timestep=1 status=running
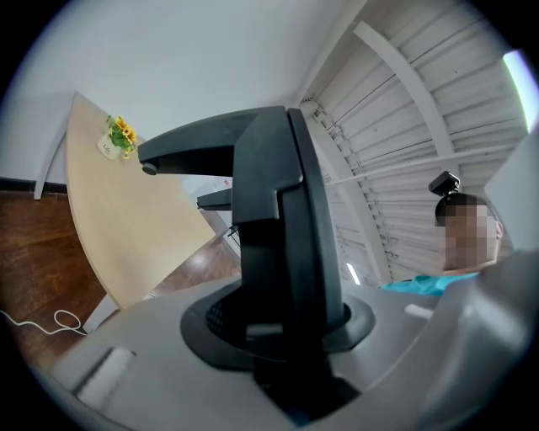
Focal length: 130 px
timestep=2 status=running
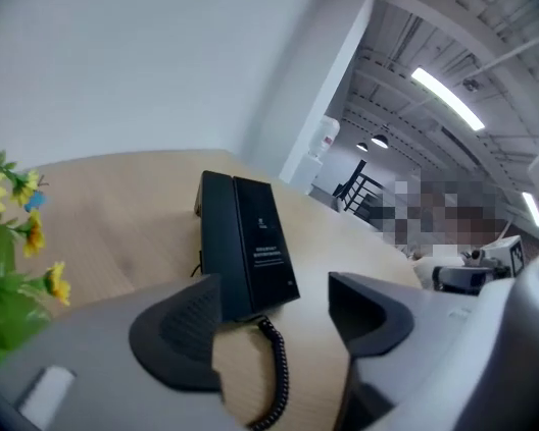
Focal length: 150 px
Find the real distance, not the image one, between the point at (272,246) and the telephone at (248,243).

0.03 m

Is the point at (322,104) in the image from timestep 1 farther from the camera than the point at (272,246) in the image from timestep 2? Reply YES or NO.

YES

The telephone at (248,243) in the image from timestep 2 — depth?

0.19 m

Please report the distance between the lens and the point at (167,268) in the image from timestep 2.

0.16 m

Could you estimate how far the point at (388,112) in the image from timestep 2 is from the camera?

2.86 m

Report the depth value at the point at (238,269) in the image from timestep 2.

0.17 m

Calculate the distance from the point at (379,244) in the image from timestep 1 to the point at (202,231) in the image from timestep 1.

2.94 m

